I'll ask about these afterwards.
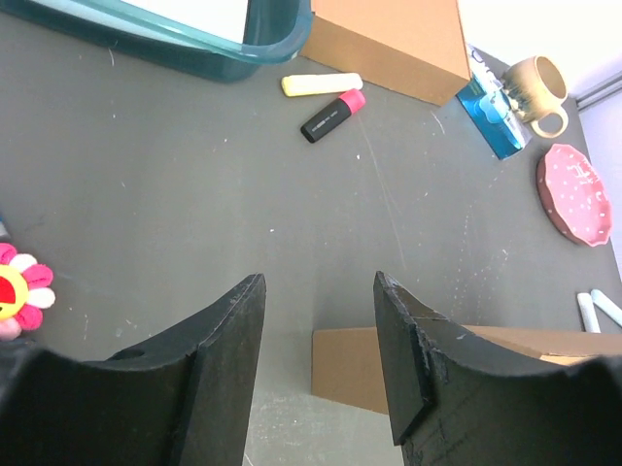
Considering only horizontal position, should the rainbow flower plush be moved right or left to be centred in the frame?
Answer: Right
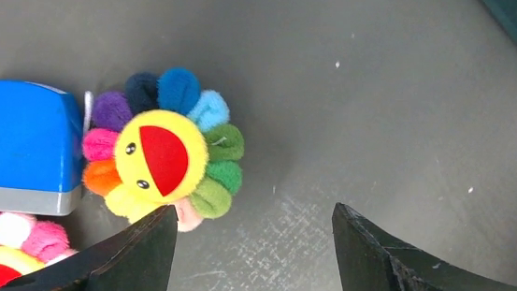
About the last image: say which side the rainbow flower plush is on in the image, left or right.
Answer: Left
